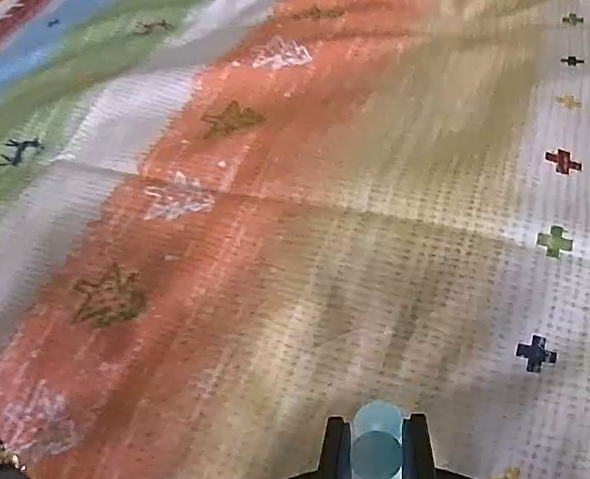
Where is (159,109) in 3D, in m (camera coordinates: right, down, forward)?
(-0.090, -0.086, 0.354)

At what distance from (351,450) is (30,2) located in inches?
25.16

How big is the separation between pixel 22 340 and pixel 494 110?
28.2 cm

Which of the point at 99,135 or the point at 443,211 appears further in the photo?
the point at 99,135

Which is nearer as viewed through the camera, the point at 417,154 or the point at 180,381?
the point at 180,381

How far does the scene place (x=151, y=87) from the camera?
1.216 ft

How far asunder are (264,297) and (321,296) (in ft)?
0.084

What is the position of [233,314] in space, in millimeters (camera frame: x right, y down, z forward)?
(-27, 32, 243)

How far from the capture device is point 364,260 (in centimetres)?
24.8

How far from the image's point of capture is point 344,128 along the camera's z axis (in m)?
0.311

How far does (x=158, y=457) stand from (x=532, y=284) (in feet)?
0.559

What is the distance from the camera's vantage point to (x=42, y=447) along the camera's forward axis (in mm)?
212

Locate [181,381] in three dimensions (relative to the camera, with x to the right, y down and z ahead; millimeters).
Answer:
(-48, 57, 224)

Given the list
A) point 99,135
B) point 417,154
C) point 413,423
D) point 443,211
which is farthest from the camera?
point 99,135

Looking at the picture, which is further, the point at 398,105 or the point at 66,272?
the point at 398,105

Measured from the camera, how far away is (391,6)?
15.83 inches

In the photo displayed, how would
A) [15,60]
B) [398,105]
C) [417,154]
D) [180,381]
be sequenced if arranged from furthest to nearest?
[15,60]
[398,105]
[417,154]
[180,381]

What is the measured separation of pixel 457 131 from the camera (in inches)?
11.60

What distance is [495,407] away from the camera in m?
0.193

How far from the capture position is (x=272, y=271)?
0.254m

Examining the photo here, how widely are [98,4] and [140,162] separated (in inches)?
11.09

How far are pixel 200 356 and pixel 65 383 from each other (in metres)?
0.065

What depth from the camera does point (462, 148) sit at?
11.19 inches
